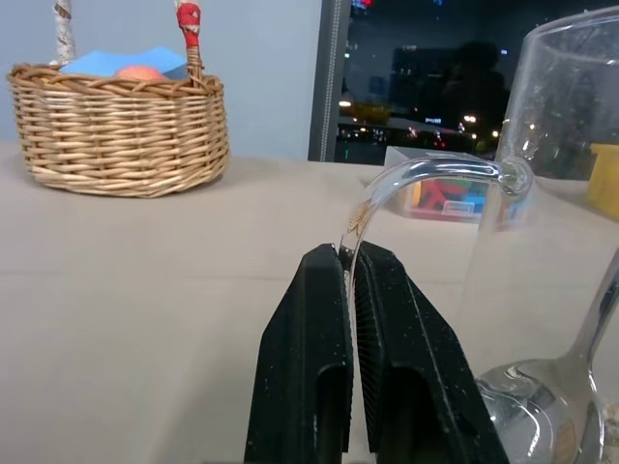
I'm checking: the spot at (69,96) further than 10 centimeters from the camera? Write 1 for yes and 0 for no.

1

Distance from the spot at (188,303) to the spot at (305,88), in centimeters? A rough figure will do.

Looks like 63 centimeters.

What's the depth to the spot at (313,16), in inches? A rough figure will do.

27 inches or so.

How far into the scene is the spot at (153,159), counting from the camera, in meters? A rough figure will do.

Roughly 0.31 meters from the viewpoint.

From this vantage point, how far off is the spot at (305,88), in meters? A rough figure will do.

0.73 meters or so.

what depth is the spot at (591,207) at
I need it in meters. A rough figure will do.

Estimated at 0.10 meters.

